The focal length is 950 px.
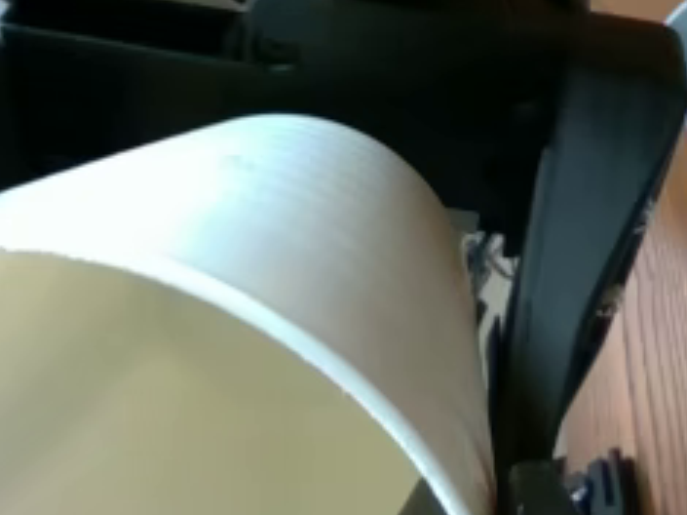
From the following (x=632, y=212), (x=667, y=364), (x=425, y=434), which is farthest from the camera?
(x=667, y=364)

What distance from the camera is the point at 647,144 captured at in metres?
0.132

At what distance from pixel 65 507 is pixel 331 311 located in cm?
6.7

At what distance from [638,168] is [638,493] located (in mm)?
547

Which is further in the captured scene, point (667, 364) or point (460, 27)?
point (667, 364)

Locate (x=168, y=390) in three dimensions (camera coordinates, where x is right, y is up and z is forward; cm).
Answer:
(-2.4, -1.8, 14.1)

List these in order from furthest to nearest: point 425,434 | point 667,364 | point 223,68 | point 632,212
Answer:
1. point 667,364
2. point 223,68
3. point 632,212
4. point 425,434

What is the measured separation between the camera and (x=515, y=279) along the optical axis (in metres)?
0.128

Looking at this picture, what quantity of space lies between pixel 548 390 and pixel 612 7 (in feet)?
2.643

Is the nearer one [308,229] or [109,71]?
[308,229]

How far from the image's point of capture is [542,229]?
0.129m

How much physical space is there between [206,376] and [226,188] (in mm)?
57

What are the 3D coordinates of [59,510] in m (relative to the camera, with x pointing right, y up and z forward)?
(-0.035, -0.031, 0.129)

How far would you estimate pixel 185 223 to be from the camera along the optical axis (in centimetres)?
8.0

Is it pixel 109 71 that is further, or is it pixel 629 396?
pixel 629 396

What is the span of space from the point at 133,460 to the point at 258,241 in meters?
0.065

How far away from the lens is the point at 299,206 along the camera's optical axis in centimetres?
9.6

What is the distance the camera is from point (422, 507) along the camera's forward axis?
82 millimetres

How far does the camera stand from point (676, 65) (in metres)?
0.136

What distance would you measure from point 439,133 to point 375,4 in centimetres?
2.4

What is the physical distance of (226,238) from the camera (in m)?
0.079

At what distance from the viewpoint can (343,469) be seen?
0.142 metres

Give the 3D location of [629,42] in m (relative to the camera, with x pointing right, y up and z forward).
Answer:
(0.044, 0.033, 0.138)
